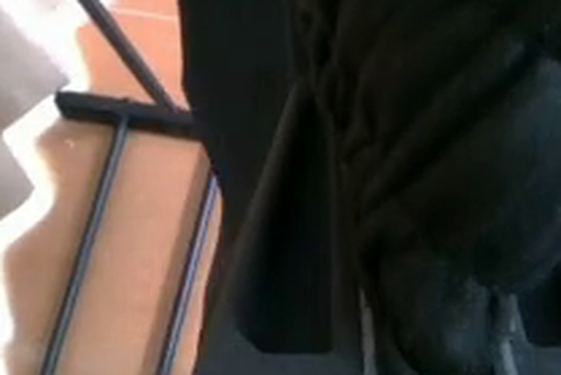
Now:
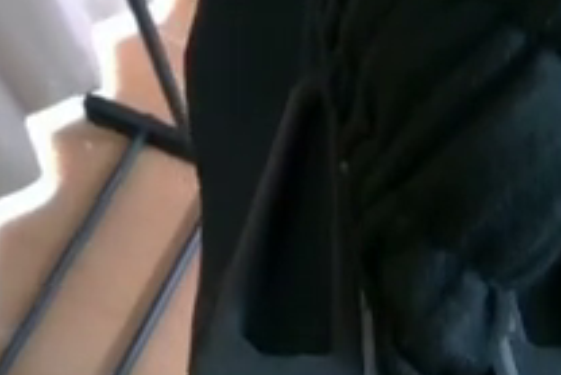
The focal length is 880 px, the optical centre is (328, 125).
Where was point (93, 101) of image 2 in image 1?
[65, 97]
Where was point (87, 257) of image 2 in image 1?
[102, 260]
